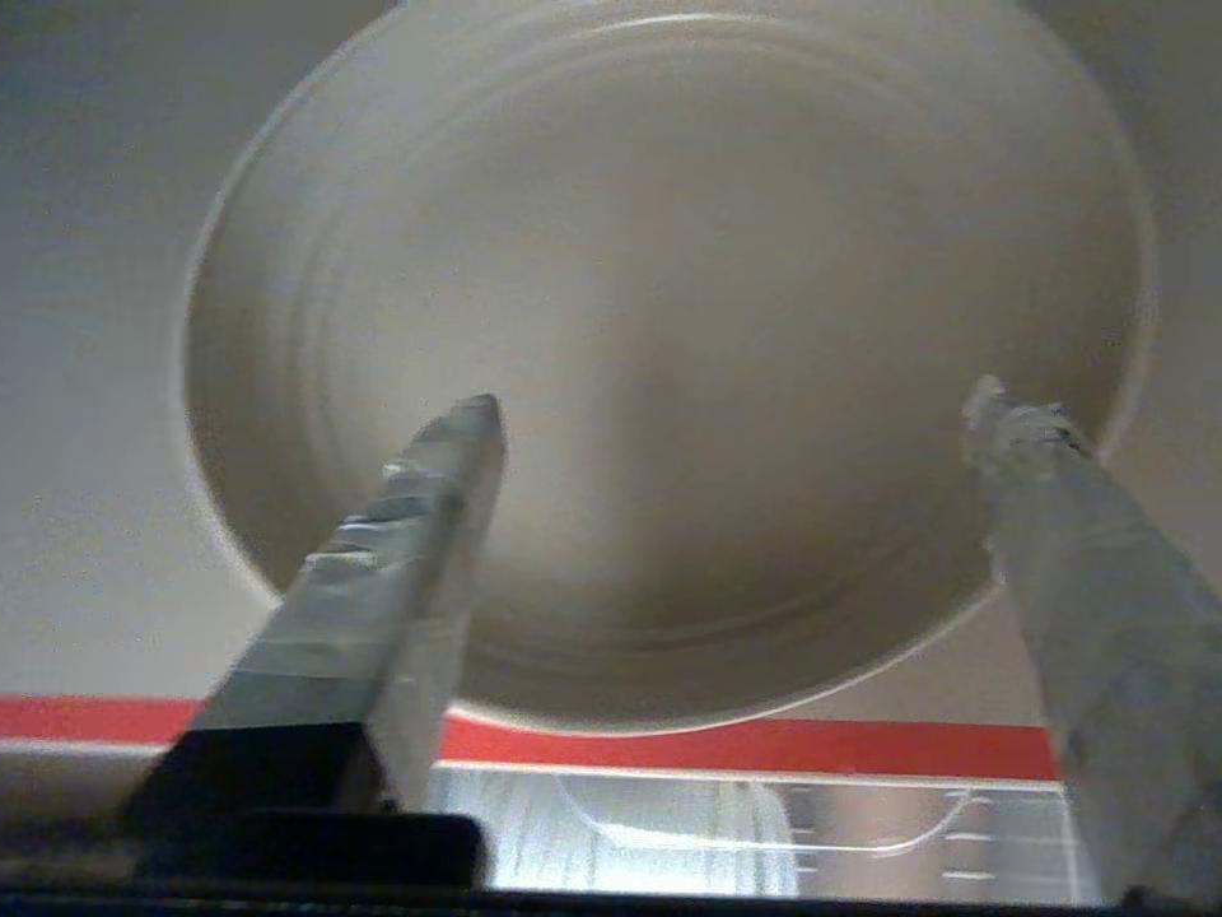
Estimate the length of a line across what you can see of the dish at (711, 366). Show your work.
Real size ≈ 19.4 cm
Edge pixels: (183, 366), (1142, 366)
Apparent size = 1142 − 183 = 959 px
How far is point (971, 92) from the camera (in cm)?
19.9
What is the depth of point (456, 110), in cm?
22.7
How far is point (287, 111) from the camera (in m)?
0.201
